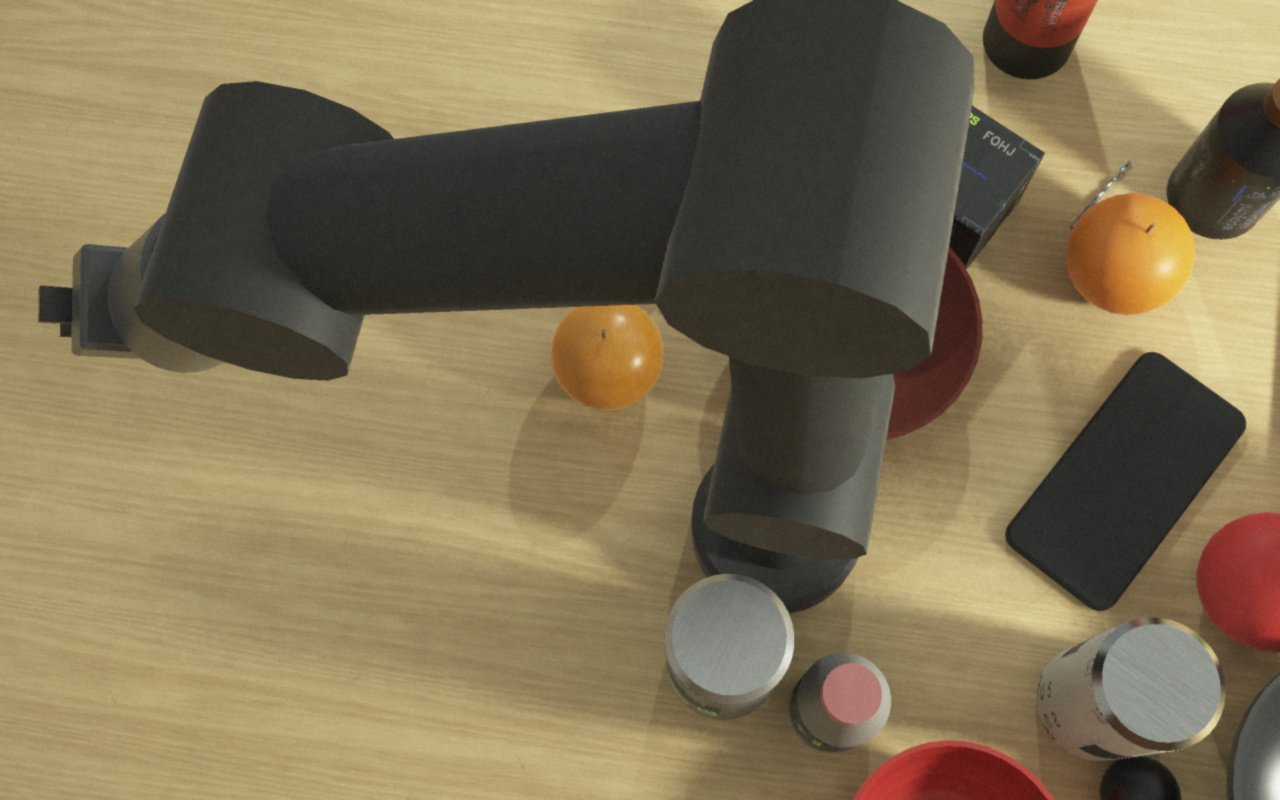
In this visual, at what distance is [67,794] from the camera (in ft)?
2.66

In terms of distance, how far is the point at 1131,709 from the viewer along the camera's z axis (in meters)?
0.69

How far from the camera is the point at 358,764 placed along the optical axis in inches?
31.89

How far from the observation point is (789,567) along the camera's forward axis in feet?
2.62

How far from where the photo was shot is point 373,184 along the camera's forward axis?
0.45m

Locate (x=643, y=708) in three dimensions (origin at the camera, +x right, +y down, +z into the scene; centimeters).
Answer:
(0.2, 18.1, 81.5)

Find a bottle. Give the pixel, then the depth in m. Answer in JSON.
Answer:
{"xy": [839, 703], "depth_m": 0.703}

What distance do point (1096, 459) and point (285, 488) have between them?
49.6 cm

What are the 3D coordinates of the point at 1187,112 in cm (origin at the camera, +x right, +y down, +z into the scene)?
(36.1, -19.0, 91.6)

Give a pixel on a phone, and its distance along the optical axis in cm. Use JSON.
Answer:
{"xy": [1125, 481], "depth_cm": 83.7}

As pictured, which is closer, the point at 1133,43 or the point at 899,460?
the point at 899,460

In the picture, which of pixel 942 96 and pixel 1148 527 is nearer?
pixel 942 96

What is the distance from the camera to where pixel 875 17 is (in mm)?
371

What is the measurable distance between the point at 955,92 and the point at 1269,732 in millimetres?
557

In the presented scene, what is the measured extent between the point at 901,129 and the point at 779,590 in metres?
0.47

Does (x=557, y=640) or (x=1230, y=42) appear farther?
(x=1230, y=42)

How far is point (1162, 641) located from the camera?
2.287 ft

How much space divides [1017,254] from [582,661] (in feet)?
1.24

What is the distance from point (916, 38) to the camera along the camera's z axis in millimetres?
373
